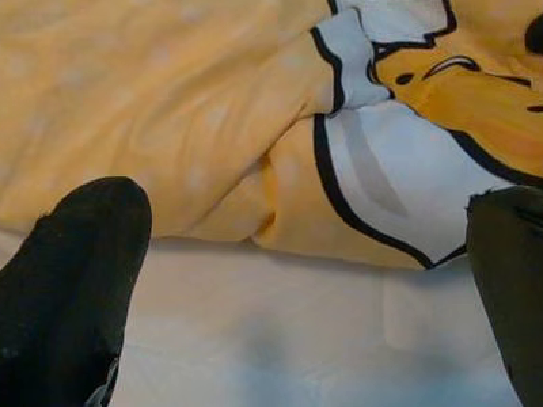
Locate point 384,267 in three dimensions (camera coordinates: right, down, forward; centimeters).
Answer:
(5.4, 3.1, 26.8)

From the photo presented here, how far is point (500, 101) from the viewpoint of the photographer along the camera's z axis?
239 millimetres

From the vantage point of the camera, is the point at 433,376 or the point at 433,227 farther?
the point at 433,376

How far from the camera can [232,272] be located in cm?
26.7

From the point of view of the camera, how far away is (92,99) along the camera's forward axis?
25.2 centimetres

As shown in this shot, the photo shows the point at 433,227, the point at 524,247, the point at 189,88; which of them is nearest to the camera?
the point at 524,247

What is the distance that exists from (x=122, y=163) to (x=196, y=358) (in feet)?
0.301

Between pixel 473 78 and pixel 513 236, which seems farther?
pixel 473 78

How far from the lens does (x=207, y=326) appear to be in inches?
10.08

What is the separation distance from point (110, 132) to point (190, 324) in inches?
3.71

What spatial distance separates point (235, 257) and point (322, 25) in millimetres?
119

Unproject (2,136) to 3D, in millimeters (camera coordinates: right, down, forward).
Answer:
(-125, -31, 252)

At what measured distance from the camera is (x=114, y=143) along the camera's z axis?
24.2 centimetres

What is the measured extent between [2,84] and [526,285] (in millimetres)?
250

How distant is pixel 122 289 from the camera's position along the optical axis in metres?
0.088

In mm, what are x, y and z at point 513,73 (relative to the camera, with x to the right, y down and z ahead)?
(135, -72, 306)

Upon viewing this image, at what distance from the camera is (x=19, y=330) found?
0.202 ft

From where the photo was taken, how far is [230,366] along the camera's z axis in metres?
0.249

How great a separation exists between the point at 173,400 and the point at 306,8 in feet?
0.647

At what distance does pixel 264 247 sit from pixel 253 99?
0.216ft

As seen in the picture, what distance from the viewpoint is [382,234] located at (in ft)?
0.729

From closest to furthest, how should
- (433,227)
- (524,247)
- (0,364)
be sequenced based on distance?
(0,364), (524,247), (433,227)

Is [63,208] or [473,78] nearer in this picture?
[63,208]
